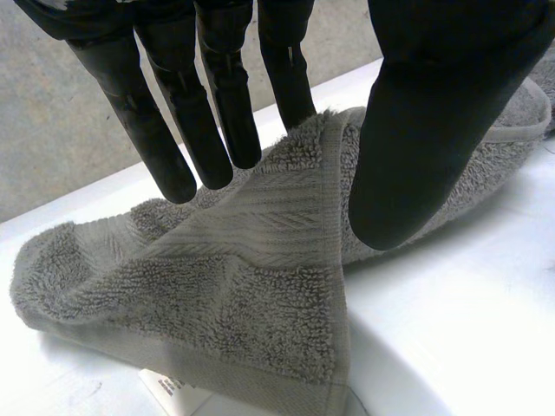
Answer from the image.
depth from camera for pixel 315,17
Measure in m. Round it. 0.75 metres
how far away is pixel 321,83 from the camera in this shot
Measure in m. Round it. 0.80 metres
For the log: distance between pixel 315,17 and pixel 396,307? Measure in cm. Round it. 69 centimetres
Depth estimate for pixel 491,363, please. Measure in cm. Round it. 23 centimetres
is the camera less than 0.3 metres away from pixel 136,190 No
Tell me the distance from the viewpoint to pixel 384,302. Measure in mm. 284 millimetres
